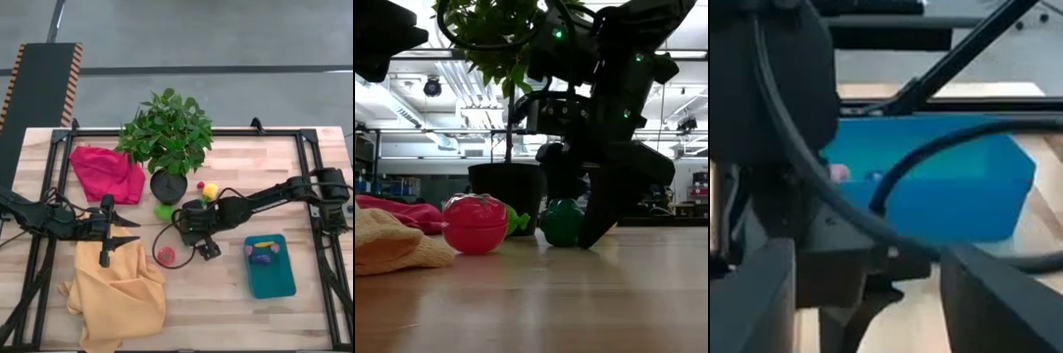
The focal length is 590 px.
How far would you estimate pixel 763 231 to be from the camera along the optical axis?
0.235 metres

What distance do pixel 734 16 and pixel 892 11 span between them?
0.895 m

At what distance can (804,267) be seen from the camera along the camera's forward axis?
0.235m

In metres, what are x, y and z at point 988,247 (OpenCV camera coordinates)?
(0.097, 0.070, 0.592)

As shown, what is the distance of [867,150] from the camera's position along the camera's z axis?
67.0 centimetres

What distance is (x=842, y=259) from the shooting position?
238 millimetres

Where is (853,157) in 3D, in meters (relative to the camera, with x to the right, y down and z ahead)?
(-0.040, -0.022, 0.669)

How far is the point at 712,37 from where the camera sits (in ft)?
0.734

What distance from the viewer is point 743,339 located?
0.216 ft

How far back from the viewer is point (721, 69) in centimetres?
22.5

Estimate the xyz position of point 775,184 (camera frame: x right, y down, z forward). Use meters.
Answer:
(-0.046, 0.003, 0.238)

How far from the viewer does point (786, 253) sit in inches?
3.84

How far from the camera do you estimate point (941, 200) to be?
559 mm
